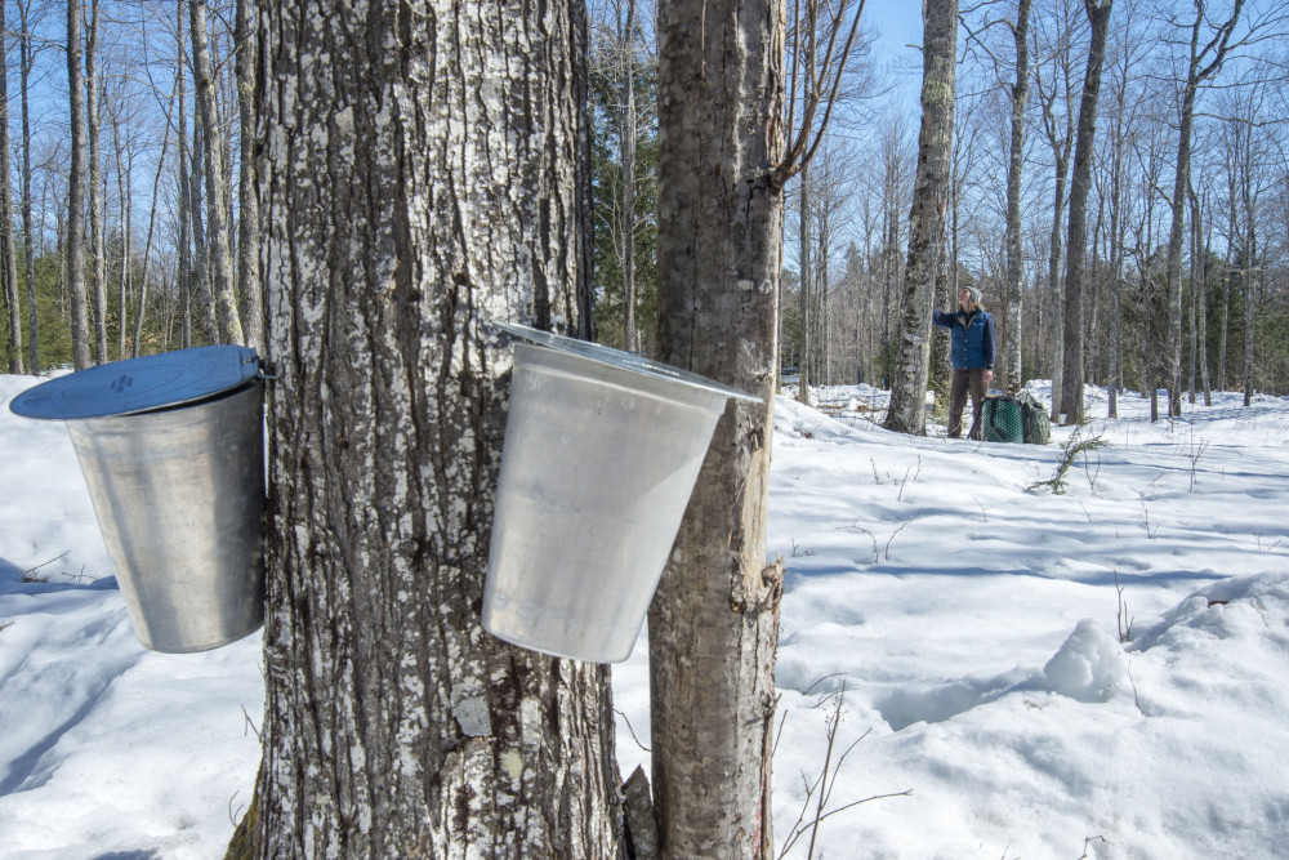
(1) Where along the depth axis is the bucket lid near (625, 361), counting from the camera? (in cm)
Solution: 79.5 centimetres
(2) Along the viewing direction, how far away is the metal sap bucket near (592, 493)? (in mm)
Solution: 779 millimetres
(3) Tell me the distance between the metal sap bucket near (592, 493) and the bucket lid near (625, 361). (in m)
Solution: 0.126 metres
